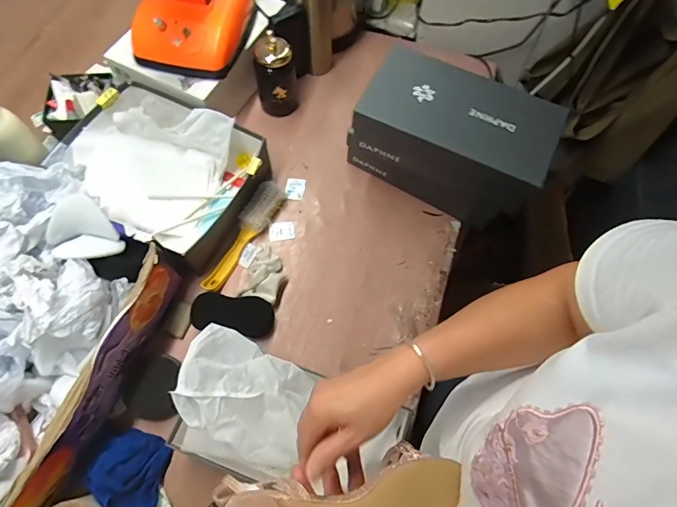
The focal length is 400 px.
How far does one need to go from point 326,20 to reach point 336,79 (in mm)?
114

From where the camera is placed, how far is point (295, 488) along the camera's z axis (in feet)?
1.228

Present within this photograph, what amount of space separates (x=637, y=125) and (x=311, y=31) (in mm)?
708

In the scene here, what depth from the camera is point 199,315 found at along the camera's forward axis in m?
0.653

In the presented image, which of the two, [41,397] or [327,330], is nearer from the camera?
[41,397]

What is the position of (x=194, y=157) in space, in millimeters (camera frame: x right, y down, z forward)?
(-264, -177, 735)

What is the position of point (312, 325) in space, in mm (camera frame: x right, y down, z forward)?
(-44, 123, 684)

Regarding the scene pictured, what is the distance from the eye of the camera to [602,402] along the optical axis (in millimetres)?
237

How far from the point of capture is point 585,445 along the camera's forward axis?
23.1cm

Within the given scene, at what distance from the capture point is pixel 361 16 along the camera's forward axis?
3.016 feet

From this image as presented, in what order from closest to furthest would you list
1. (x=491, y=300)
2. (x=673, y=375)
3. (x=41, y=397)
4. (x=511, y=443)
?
(x=673, y=375)
(x=511, y=443)
(x=491, y=300)
(x=41, y=397)

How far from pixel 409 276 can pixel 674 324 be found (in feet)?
1.614

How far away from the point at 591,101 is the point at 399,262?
0.531 m

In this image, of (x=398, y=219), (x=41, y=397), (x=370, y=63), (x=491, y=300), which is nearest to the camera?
(x=491, y=300)

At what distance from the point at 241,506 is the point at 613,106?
0.952 metres

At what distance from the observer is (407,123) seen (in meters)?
0.597

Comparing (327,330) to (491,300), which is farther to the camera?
(327,330)

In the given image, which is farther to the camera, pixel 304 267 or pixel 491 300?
pixel 304 267

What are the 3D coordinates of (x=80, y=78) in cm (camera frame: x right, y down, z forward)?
(-50.8, -34.4, 79.0)

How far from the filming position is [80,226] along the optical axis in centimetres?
55.4

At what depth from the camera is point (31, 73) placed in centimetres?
94.9

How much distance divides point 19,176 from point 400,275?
583mm

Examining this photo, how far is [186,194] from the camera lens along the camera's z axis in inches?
29.07
